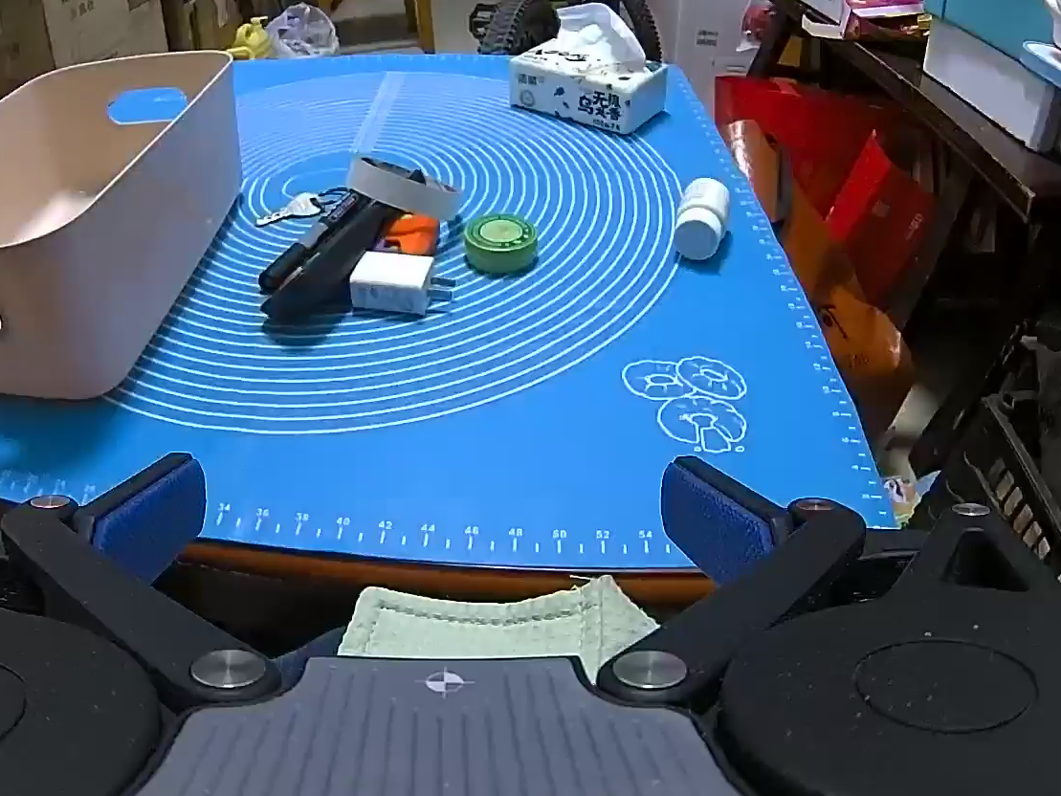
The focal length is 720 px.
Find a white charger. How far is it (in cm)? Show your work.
Position in the image: (395, 285)
Opposite edges: (350, 279), (430, 286)
Apparent span = sqrt((430 - 350)^2 + (286 - 279)^2) = 80 px
Physical span: about 5.0 cm
Distance = focal length * physical span / apparent span = 720 * 5.0 / 80 = 45.0 cm
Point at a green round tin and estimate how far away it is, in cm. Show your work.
Position in the image: (501, 241)
Opposite edges: (464, 244), (537, 244)
Apparent span = 537 - 464 = 73 px
Physical span: about 4.8 cm
Distance = focal length * physical span / apparent span = 720 * 4.8 / 73 = 47.3 cm
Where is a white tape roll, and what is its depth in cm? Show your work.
Position in the image: (406, 187)
Opposite edges: (348, 174), (461, 204)
Apparent span = sqrt((461 - 348)^2 + (204 - 174)^2) = 117 px
Physical span: about 8.1 cm
Distance = focal length * physical span / apparent span = 720 * 8.1 / 117 = 49.8 cm
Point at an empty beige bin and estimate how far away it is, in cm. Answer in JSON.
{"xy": [64, 238], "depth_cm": 31.4}
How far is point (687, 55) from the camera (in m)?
1.61
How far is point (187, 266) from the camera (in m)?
0.46
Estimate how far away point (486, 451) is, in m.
0.35
